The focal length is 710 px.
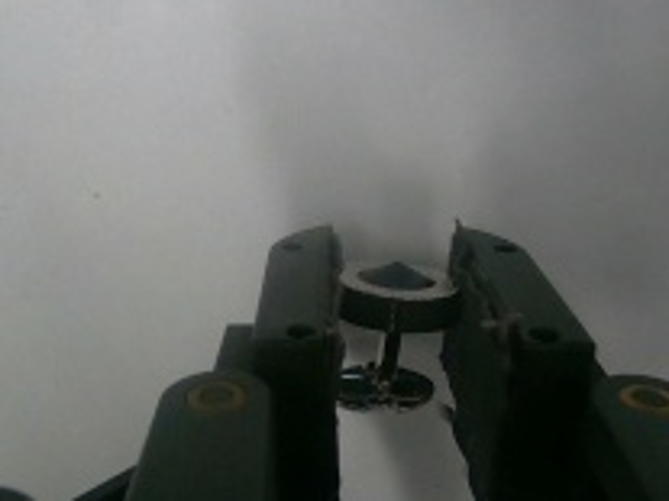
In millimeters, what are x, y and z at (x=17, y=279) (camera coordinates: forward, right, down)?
(119, -54, 5)

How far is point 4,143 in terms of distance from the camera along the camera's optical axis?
0.111m

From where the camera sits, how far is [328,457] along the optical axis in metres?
0.079

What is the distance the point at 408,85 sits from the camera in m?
0.109

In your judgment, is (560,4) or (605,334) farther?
(605,334)

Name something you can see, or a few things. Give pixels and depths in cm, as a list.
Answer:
- small metal cufflink (389, 295): 9.0 cm

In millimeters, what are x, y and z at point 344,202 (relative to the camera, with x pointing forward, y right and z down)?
(115, 2, -8)

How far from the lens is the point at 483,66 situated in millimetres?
108

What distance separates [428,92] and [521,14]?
18mm

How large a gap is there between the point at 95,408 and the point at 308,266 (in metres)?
0.063

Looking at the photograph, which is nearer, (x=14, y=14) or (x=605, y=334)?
(x=14, y=14)

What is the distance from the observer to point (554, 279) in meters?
0.122

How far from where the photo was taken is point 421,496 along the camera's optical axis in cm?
13.7

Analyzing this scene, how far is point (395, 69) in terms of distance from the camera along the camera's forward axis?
10.8 centimetres

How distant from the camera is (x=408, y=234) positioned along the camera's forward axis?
115mm

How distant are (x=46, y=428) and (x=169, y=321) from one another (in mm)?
34

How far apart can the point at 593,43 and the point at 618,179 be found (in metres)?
0.022
